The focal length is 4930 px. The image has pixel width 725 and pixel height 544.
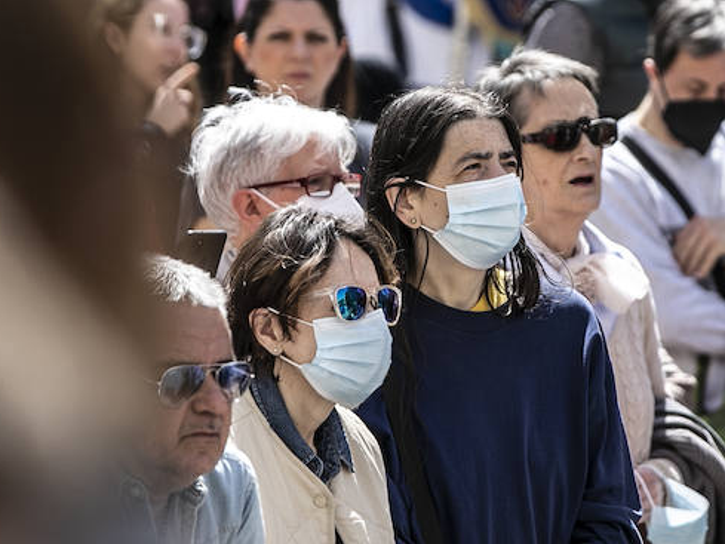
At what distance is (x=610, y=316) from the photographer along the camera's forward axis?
382 inches

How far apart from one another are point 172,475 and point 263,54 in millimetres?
4372

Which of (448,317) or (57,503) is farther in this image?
(448,317)

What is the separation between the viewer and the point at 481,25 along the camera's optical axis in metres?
15.2

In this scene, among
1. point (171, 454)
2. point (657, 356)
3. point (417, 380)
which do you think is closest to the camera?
point (171, 454)

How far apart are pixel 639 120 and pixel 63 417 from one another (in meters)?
9.79

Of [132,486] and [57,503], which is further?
[132,486]

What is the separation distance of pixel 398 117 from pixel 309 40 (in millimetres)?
2362

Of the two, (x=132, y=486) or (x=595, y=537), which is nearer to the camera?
(x=132, y=486)

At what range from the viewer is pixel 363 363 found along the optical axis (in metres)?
8.14

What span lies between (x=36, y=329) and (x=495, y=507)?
21.2 feet

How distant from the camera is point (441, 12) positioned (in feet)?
50.8

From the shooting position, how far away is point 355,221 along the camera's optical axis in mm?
8802

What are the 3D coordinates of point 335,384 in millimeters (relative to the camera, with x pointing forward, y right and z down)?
(8111, -44, 185)

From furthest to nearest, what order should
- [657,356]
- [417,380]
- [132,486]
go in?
1. [657,356]
2. [417,380]
3. [132,486]

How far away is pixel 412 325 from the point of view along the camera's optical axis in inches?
339

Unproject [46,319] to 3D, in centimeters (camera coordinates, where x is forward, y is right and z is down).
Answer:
(203, -13, 2)

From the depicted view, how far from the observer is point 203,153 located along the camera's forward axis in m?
9.67

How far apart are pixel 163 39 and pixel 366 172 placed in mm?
2878

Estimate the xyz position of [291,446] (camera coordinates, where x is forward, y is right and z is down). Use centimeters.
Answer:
(801, -12, 28)

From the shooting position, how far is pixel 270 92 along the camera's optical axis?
1048 centimetres

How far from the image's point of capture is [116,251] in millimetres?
2324

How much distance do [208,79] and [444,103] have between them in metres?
3.59
